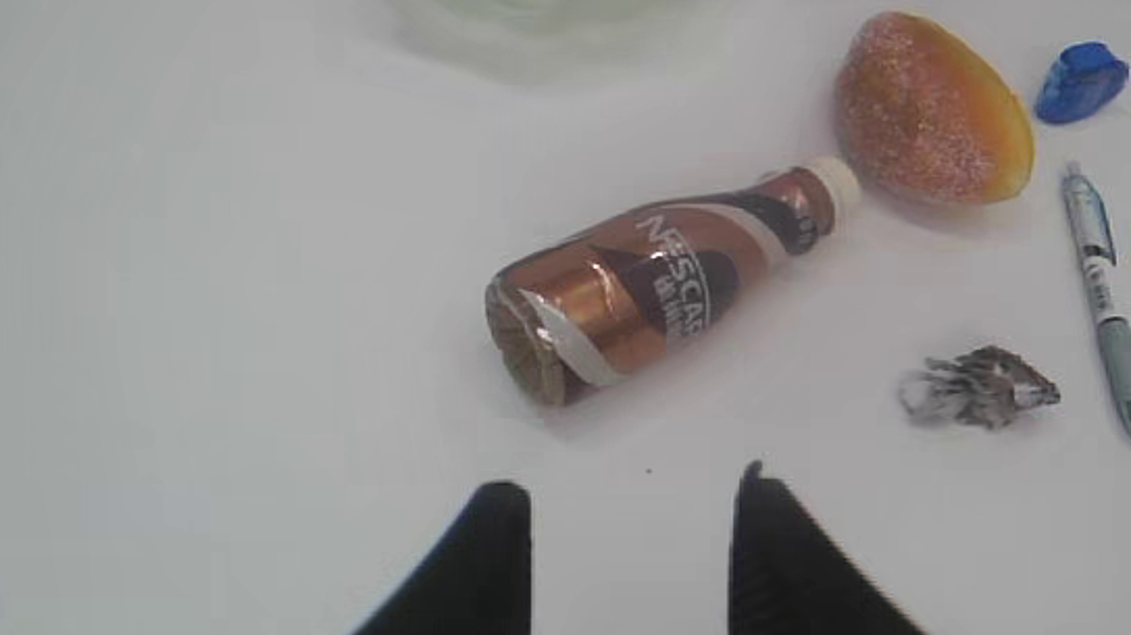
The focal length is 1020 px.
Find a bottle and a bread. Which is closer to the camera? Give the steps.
Bottle: at (598, 307), depth ≈ 37.2 cm
Bread: at (932, 125), depth ≈ 44.2 cm
Comparison: 37.2 < 44.2
Closer: bottle
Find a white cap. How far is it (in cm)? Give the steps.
Pixel: (830, 171)
Edge pixels: (820, 157), (851, 211)
Span in the image = sqrt((851 - 820)^2 + (211 - 157)^2) = 62 px
Actual span ≈ 2.7 cm
Depth = focal length * actual span / span in the image = 1020 * 2.7 / 62 = 44.4 cm
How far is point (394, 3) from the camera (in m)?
0.58
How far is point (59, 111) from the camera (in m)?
0.52
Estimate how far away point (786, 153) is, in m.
0.50
